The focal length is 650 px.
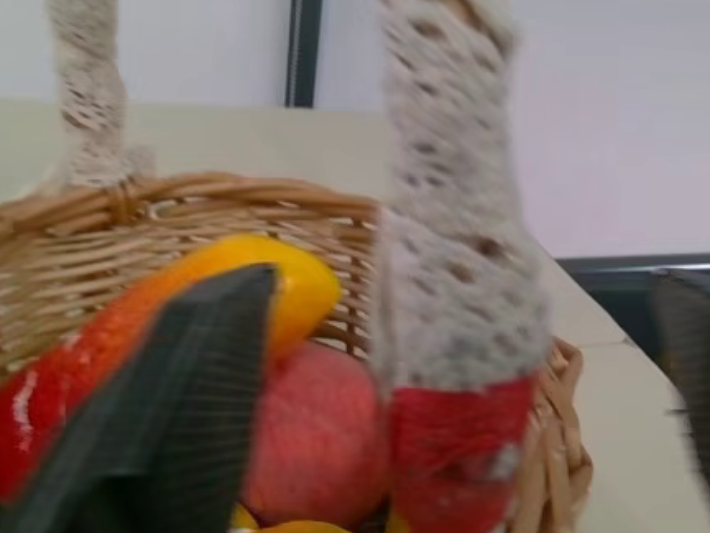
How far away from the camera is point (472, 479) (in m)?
0.081

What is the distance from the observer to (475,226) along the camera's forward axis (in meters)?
0.076

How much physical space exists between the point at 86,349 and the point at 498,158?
154mm

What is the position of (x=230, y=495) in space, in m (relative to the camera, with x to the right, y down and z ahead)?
(-0.015, 0.028, 0.080)

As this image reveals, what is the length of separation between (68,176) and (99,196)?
0.015 metres

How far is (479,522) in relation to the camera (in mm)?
84

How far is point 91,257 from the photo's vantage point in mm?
230

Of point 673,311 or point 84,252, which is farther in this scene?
point 84,252

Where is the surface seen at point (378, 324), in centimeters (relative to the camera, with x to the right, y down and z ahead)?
(0.3, 0.8, 8.5)

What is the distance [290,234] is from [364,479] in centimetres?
9.5

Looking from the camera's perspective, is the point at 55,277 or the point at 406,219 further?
the point at 55,277

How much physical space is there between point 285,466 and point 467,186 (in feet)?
0.466

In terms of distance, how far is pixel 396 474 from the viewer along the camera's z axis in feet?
0.281

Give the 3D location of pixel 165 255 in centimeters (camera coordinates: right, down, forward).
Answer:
(-6.8, -0.4, 24.0)

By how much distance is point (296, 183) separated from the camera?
9.59 inches

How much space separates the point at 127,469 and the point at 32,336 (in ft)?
0.616

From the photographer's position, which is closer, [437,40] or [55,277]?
[437,40]

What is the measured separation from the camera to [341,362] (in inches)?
8.79

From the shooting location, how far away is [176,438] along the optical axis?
0.065 m

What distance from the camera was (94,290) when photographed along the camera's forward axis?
0.763 feet

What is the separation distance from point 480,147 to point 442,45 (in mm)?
13
